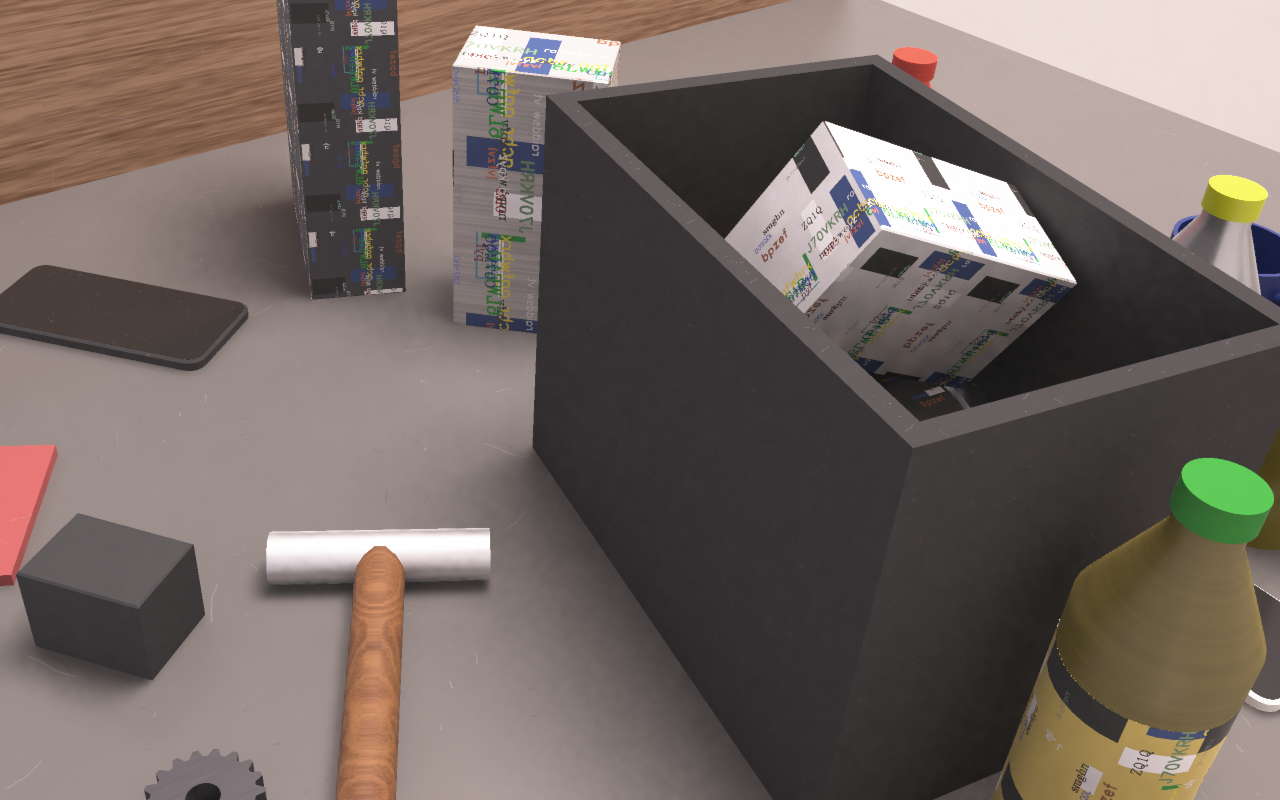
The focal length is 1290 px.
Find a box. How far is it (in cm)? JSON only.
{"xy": [508, 163], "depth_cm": 79.1}
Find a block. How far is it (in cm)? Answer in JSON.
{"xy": [112, 595], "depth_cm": 57.6}
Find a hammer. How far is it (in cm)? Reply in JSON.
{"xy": [375, 626], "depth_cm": 60.4}
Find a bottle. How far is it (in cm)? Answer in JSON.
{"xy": [1150, 654], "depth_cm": 44.9}
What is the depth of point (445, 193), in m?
1.013
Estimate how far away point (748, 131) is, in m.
0.691
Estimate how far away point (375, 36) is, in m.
0.781
